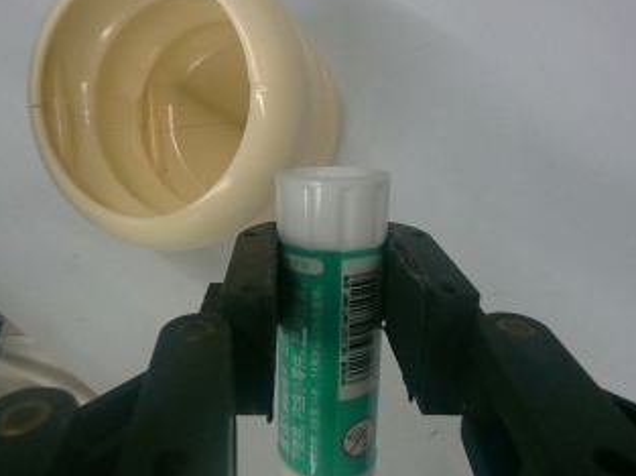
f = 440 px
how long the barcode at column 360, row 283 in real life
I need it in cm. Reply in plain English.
From one end to the other, the barcode at column 360, row 283 is roughly 2 cm.

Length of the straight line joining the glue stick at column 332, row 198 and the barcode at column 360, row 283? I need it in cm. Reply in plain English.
distance from the glue stick at column 332, row 198 to the barcode at column 360, row 283 is roughly 2 cm

